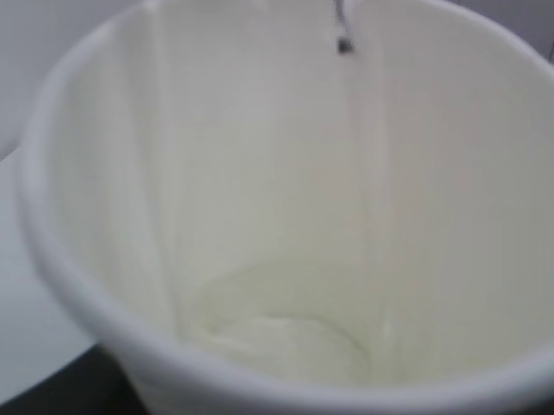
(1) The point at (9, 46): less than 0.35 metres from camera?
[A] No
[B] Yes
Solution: [A]
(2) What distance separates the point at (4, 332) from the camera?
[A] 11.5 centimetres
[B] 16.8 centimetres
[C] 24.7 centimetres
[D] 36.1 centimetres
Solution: [D]
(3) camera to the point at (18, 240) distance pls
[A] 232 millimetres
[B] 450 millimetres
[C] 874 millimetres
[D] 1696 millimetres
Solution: [B]
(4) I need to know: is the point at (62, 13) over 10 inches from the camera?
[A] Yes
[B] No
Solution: [A]
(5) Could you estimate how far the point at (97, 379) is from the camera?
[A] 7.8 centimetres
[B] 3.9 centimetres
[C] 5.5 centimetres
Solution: [A]
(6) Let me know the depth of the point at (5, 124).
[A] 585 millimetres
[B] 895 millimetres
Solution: [A]
